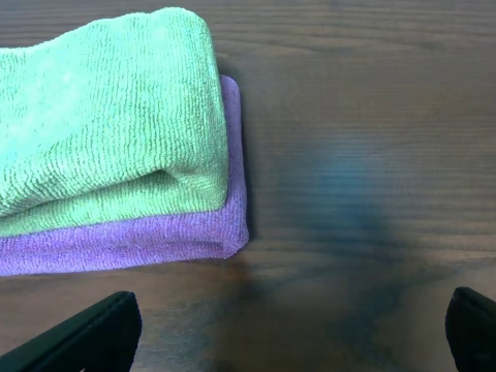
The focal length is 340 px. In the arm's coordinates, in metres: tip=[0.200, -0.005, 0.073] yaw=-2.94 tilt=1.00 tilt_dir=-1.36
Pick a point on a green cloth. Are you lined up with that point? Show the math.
Green cloth: pixel (90, 128)
Going straight down, the gripper lands at: (285, 342)
Error right in the image ≈ -0.080 m
Error up in the image ≈ 0.069 m
Image right, in the arm's axes = (cos(yaw), sin(yaw)) = (cos(-2.94), sin(-2.94)) = (-0.980, -0.200)
Image up, in the arm's axes = (-sin(yaw), cos(yaw)) = (0.200, -0.980)
Move = error right · image right + error up · image up = -0.080 · (-0.980, -0.200) + 0.069 · (0.200, -0.980) = (0.092, -0.052) m
Target = tip + move = (0.200, -0.005) + (0.092, -0.052) = (0.292, -0.057) m
Length of the move = √(0.092² + (-0.052)²) = 0.106 m
Lined up (within 0.02 m)? 0.106 ≥ 0.02, so no
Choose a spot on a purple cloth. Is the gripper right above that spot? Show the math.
Purple cloth: pixel (156, 239)
Going straight down, the gripper lands at: (285, 342)
Error right in the image ≈ -0.065 m
Error up in the image ≈ 0.044 m
Image right, in the arm's axes = (cos(yaw), sin(yaw)) = (cos(-2.94), sin(-2.94)) = (-0.980, -0.200)
Image up, in the arm's axes = (-sin(yaw), cos(yaw)) = (0.200, -0.980)
Move = error right · image right + error up · image up = -0.065 · (-0.980, -0.200) + 0.044 · (0.200, -0.980) = (0.073, -0.030) m
Target = tip + move = (0.200, -0.005) + (0.073, -0.030) = (0.273, -0.035) m
Length of the move = √(0.073² + (-0.030)²) = 0.079 m
Lined up (within 0.02 m)? 0.079 ≥ 0.02, so no
